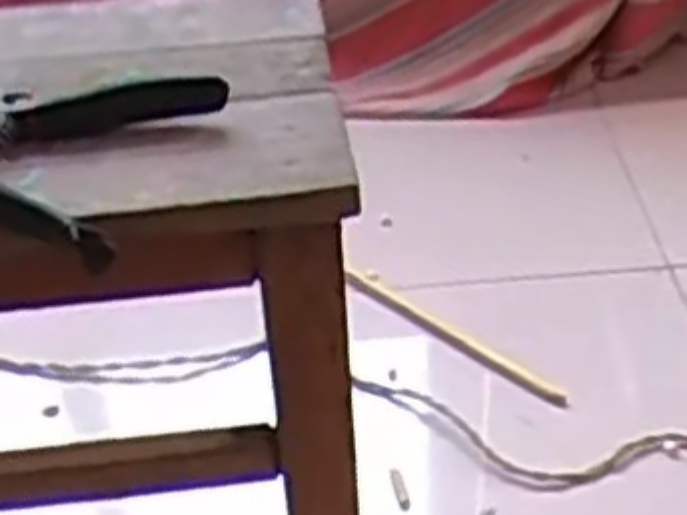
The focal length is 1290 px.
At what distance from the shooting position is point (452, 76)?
1.835 meters

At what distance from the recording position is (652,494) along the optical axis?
1051mm

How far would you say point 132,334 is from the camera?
3.935 feet

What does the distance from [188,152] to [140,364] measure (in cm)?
62.3

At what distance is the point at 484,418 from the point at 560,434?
0.223 feet

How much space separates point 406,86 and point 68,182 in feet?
3.950

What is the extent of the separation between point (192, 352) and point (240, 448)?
20.42 inches

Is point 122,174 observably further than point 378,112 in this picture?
No

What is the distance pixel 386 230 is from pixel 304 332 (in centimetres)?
80.5

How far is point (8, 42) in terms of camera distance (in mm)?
745

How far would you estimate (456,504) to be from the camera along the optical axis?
41.72 inches

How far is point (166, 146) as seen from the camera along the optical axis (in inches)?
25.55

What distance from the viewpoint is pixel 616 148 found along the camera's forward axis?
155.5cm

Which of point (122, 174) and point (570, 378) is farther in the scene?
point (570, 378)

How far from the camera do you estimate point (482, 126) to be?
1649 mm

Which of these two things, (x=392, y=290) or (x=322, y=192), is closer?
(x=322, y=192)

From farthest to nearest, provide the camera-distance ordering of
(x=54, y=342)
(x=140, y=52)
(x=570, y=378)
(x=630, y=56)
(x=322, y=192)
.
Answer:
(x=630, y=56) > (x=570, y=378) > (x=54, y=342) > (x=140, y=52) > (x=322, y=192)

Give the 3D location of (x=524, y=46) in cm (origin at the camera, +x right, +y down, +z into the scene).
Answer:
(25.6, -29.8, 182.2)

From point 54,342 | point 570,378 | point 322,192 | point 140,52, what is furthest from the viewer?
point 570,378

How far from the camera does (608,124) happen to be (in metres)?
1.580

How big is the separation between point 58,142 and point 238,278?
0.113 meters

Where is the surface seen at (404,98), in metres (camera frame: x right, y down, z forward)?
(0.084, -0.218, 1.777)

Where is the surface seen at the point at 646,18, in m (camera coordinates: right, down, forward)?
(0.381, -0.301, 1.615)
